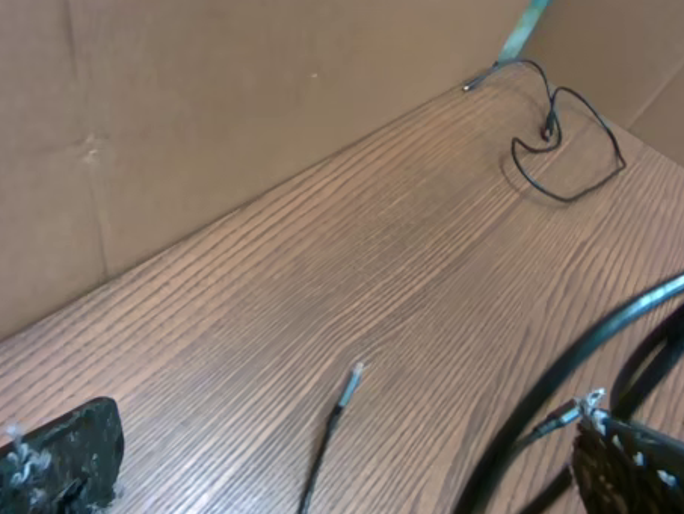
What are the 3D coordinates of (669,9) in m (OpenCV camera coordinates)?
(0.449, -0.338, 0.652)

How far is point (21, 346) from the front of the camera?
1.027 ft

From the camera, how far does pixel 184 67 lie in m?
0.289

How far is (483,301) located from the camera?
0.443 meters

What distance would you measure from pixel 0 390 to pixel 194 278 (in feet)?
0.453

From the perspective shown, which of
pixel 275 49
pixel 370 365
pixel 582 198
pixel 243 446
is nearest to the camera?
pixel 243 446

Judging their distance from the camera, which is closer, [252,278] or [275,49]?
[275,49]

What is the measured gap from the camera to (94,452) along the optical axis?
0.282 ft

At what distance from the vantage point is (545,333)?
17.29 inches

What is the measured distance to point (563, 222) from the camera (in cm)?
55.4

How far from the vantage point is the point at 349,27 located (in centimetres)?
39.2

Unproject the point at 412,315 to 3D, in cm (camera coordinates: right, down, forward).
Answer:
(6.0, 4.9, 41.2)

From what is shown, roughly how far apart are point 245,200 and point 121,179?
14.1cm

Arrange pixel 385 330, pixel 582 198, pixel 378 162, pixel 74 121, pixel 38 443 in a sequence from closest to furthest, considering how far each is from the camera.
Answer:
pixel 38 443 < pixel 74 121 < pixel 385 330 < pixel 378 162 < pixel 582 198

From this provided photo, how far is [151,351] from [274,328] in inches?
3.38

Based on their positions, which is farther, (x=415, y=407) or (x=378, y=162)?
(x=378, y=162)

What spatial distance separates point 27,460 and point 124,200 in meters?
0.277

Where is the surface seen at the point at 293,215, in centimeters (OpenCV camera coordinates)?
(-4.4, -3.8, 44.9)

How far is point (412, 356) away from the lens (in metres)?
0.387

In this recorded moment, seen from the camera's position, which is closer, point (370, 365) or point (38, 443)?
point (38, 443)

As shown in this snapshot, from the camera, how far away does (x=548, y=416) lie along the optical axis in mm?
377

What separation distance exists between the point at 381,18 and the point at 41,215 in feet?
1.008

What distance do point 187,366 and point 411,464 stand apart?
165mm
